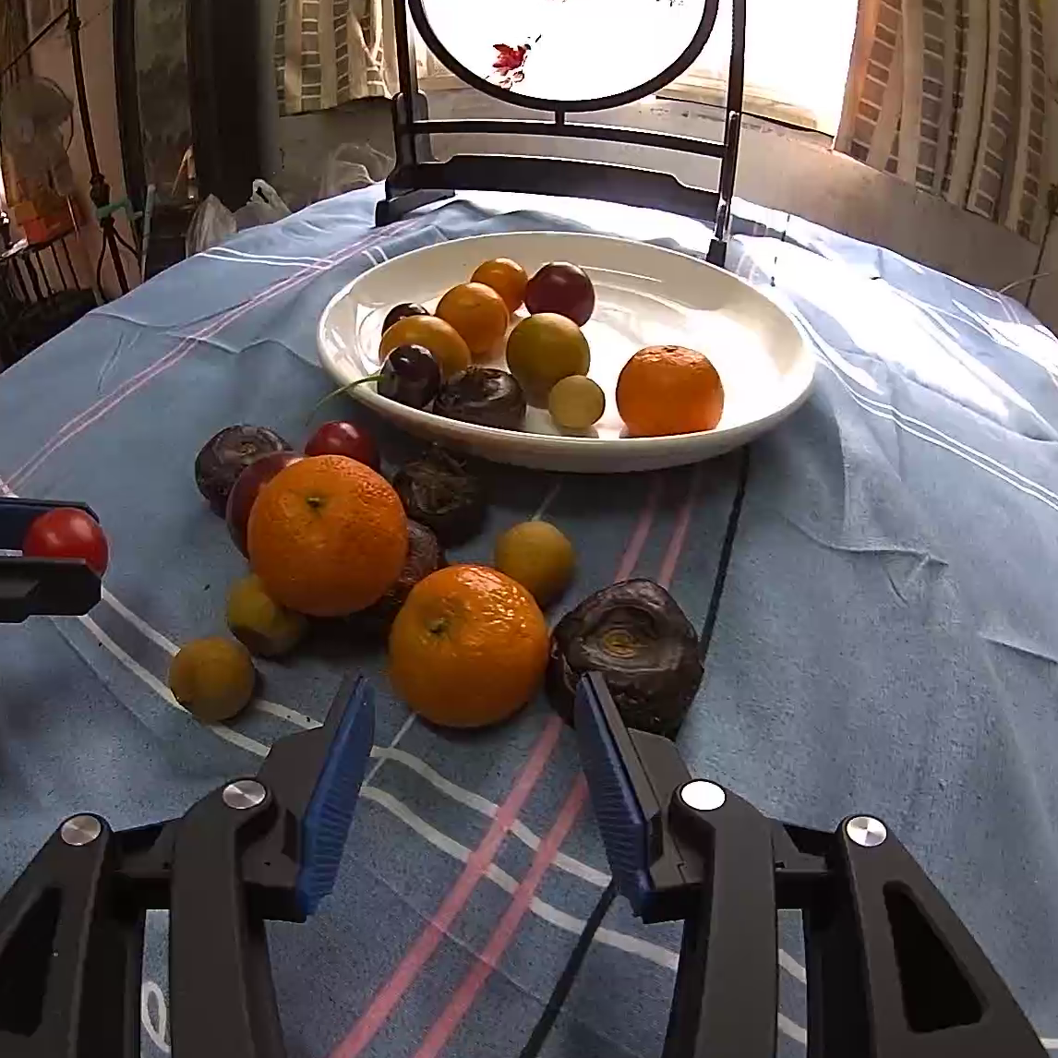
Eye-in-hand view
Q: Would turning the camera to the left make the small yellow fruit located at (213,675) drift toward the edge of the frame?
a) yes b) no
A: b
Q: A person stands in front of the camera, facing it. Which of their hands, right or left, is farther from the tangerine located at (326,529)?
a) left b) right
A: a
